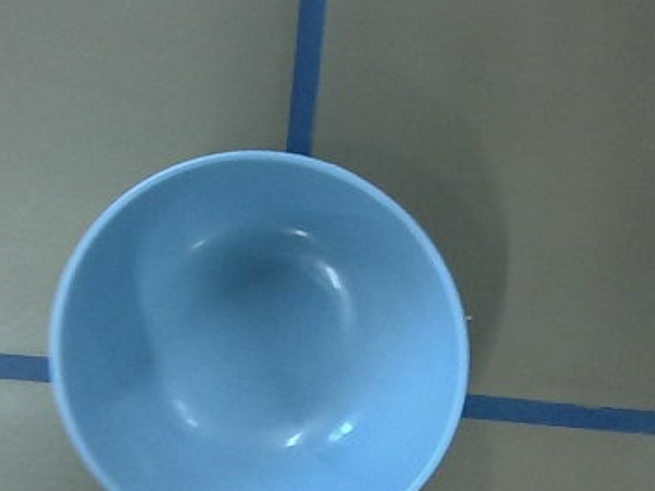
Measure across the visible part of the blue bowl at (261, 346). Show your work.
Real span ≈ 13.6 cm
Edge pixels: (51, 354), (467, 354)
Span in pixels = 467 − 51 = 416 px
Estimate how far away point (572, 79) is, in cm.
30.9
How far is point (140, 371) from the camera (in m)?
0.304
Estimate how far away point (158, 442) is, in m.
0.298
